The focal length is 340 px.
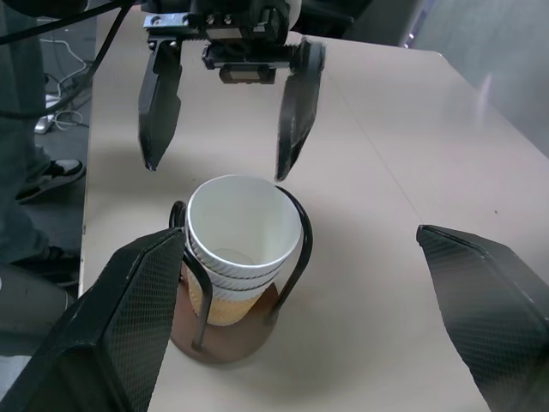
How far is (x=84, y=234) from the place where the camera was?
1.033 ft

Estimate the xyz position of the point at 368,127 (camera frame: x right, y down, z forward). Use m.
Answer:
(0.160, -0.127, 0.550)

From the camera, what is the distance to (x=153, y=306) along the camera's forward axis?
0.250 ft

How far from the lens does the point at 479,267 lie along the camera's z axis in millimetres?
74

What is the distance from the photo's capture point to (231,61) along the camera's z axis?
19.9 centimetres

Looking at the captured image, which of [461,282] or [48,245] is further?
[48,245]

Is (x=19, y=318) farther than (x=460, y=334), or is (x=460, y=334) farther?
(x=19, y=318)

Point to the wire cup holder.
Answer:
[307,233]

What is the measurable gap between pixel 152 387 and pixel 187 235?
135 mm

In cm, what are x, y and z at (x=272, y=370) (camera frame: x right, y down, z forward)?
(0.2, 13.7, 28.1)

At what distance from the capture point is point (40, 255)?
95.0 cm

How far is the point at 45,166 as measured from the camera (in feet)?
3.457

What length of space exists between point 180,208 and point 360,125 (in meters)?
0.402

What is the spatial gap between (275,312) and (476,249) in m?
0.247

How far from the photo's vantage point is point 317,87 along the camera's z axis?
17.4cm

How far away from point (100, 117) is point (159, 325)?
15.88 inches

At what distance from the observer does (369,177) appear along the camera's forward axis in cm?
47.3

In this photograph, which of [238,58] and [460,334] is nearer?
[460,334]
